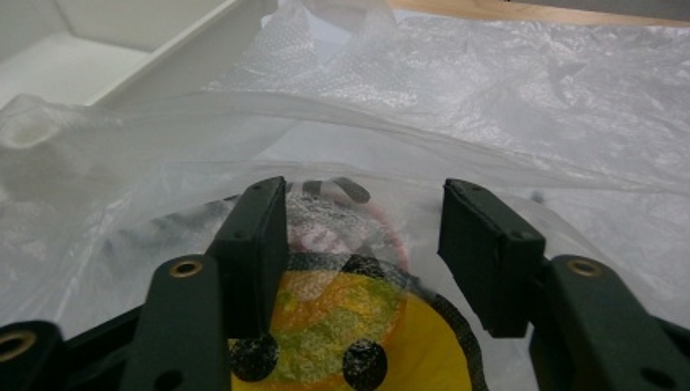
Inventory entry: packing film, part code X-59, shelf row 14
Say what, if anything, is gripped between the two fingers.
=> Nothing appears to be firmly gripped, though there is clear plastic around the fingers.
If you measured from the camera, would the bag at column 521, row 98 or point column 674, row 228 be closer?
=> Point column 674, row 228, it seems.
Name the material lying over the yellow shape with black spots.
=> clear plastic
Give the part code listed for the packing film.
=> X-59
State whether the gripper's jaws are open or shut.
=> open
